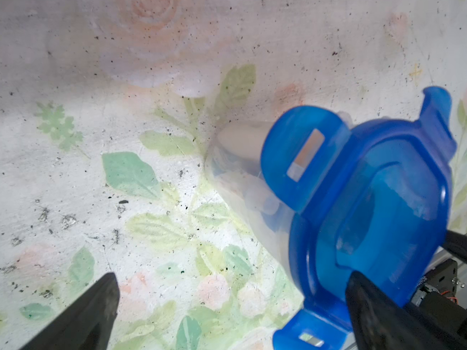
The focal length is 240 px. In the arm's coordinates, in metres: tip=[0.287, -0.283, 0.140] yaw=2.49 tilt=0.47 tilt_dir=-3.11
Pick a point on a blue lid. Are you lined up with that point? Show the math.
Blue lid: at (384, 154)
Spot straight below the gripper: (181, 187)
Error right in the image ≈ 0.059 m
Error up in the image ≈ 0.048 m
Image right, in the arm's axes = (cos(yaw), sin(yaw)) = (cos(2.49), sin(2.49)) = (-0.795, 0.606)
Image up, in the arm's axes = (-sin(yaw), cos(yaw)) = (-0.606, -0.795)
Move = error right × image right + error up × image up = 0.059 × (-0.795, 0.606) + 0.048 × (-0.606, -0.795) = (-0.076, -0.002) m
Goal = tip + move = (0.287, -0.283) + (-0.076, -0.002) = (0.211, -0.285) m
Length of the move = √((-0.076)² + (-0.002)²) = 0.076 m
Lined up (within 0.02 m)? 0.076 ≥ 0.02, so no
